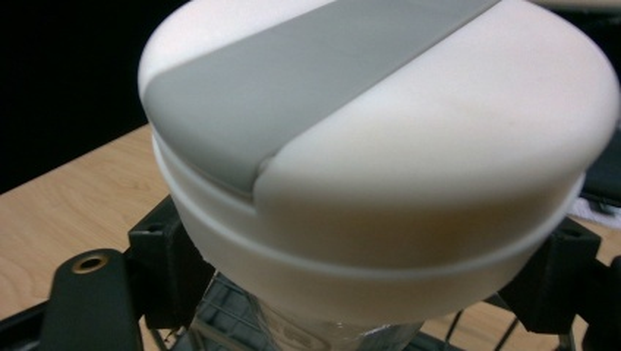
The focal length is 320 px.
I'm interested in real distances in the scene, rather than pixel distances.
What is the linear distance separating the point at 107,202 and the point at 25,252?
92 millimetres

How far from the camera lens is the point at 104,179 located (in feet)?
1.45

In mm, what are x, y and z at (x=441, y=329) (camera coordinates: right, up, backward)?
(109, -128, -261)

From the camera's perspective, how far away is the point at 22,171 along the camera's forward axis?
2.849 ft

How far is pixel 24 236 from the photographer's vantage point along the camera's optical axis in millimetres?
355

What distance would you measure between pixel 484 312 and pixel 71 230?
43.6 cm

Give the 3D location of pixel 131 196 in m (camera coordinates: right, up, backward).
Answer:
(-0.231, -0.028, -0.410)

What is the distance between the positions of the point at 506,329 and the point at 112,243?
15.37 inches

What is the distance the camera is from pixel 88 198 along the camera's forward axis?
40.9cm

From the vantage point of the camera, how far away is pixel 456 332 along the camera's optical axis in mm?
260

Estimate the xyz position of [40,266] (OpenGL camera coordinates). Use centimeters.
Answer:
(-27.3, -9.3, -32.0)

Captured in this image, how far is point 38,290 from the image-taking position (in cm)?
29.8

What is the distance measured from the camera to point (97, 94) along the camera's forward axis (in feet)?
3.15

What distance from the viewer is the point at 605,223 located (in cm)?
36.1

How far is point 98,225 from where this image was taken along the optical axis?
1.199 ft

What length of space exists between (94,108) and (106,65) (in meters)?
0.14
